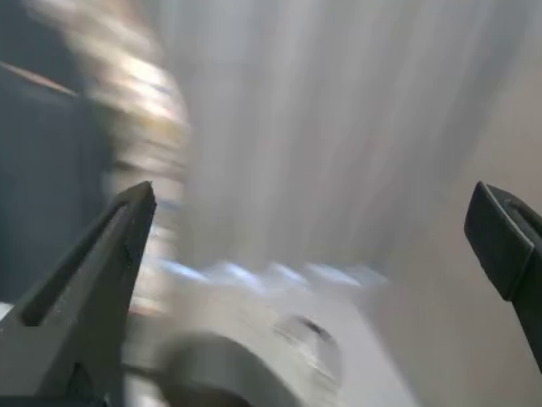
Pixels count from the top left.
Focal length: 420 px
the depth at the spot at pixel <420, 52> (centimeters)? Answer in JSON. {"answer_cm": 128}
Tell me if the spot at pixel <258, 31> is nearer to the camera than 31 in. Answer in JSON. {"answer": false}
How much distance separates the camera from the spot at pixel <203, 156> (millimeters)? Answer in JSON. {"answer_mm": 1344}
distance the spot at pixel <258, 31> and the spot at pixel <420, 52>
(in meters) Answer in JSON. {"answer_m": 0.51}
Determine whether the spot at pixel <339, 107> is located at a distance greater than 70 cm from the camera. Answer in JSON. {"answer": true}
